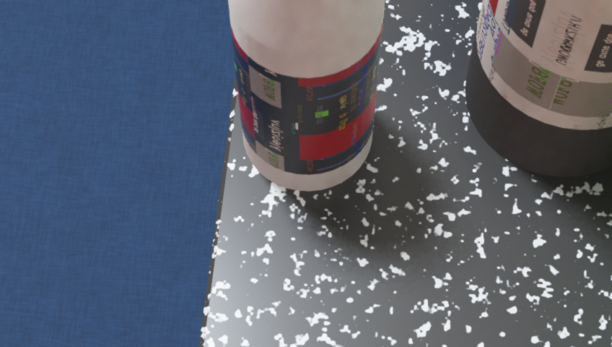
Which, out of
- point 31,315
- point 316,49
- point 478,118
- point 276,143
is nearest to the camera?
point 316,49

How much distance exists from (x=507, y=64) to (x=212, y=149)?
99.6 centimetres

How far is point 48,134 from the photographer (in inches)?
56.47

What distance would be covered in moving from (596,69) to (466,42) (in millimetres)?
109

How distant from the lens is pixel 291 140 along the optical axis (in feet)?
1.488

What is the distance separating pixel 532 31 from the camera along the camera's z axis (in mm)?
417

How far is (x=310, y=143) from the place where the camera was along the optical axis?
454 mm

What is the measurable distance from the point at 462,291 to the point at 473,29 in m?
0.119

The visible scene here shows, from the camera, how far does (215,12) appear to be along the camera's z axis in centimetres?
150.8

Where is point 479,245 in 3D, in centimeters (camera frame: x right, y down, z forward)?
(6.8, 2.8, 48.0)

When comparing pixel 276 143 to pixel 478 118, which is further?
pixel 478 118

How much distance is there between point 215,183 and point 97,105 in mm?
176

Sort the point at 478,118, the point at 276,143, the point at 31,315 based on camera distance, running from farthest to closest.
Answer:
the point at 31,315 > the point at 478,118 > the point at 276,143

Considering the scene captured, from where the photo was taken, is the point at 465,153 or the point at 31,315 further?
the point at 31,315

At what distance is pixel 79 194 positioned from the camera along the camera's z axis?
1400 millimetres

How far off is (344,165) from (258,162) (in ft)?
0.113

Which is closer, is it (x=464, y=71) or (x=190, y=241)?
(x=464, y=71)

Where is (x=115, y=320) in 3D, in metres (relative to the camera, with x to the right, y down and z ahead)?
(-0.206, 0.159, 1.334)

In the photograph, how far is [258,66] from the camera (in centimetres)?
41.6

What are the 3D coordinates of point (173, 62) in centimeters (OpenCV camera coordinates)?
(-15.9, -13.3, 147.7)

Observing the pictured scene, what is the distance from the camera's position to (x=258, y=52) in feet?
1.337

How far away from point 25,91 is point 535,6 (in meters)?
1.131

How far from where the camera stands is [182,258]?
1365mm
